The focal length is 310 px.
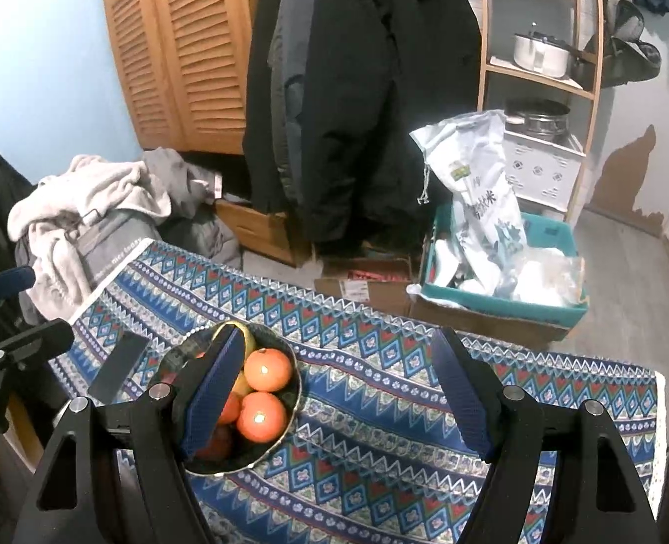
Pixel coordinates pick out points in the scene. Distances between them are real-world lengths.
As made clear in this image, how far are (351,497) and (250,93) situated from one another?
757mm

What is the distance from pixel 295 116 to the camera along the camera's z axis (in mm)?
548

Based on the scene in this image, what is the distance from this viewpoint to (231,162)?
1041 mm

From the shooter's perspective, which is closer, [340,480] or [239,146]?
[340,480]

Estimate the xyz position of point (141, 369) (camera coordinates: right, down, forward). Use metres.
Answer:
(-0.336, 0.175, 0.439)

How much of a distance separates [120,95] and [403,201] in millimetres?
1187

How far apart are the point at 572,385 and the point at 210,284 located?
64.4cm

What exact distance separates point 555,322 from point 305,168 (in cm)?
58.7

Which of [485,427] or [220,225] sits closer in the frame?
[485,427]

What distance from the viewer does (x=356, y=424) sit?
35.4cm

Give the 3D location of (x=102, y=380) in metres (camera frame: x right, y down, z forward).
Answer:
(-0.409, 0.200, 0.403)

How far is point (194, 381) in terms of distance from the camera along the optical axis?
0.250 feet

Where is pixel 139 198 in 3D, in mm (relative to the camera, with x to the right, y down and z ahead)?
(-466, -167, 605)

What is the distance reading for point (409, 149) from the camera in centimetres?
54.8

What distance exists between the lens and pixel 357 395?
0.376 m

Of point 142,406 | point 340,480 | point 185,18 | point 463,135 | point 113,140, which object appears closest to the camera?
point 142,406

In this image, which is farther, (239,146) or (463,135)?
(239,146)

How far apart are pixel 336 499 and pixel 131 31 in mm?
1329

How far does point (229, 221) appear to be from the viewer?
3.465 ft

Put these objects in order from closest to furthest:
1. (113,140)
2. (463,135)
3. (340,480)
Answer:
(340,480) < (463,135) < (113,140)

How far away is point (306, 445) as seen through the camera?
326mm

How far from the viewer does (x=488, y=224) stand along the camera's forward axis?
519 mm

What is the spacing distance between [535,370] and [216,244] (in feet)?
3.275
